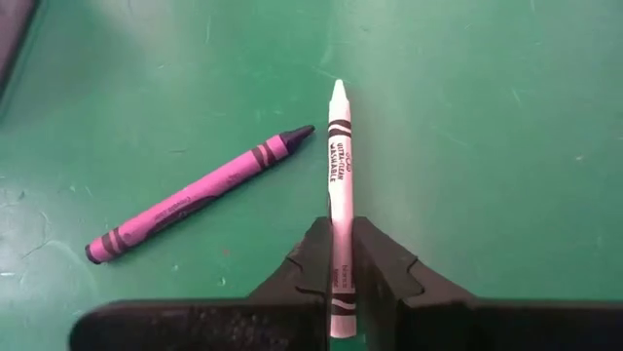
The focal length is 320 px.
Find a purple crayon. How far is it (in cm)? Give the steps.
Position in the image: (195, 195)
Edges: (88, 258), (314, 128)
Span in pixels = sqrt((314 - 88)^2 + (258 - 128)^2) = 261 px
True span: about 9.0 cm
Depth = focal length * true span / span in pixels = 320 * 9.0 / 261 = 11.0 cm
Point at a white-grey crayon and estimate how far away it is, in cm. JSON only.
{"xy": [339, 167], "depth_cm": 10.8}
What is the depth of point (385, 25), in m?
0.133
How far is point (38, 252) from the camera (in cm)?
11.4
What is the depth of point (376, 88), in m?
0.124
